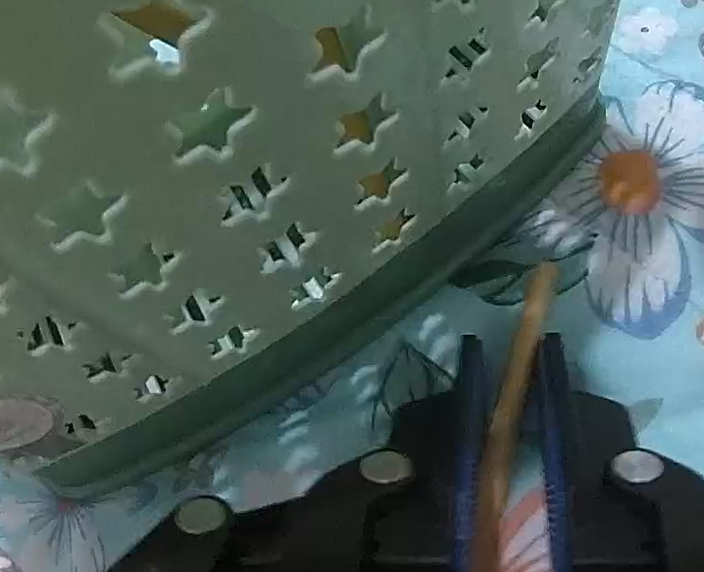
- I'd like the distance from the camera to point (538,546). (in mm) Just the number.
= 102
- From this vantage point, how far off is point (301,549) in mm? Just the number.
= 69
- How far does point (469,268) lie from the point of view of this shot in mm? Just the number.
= 130
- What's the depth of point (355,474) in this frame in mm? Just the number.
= 83
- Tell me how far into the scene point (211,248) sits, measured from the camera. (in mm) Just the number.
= 85
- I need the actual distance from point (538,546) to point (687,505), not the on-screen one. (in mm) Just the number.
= 43
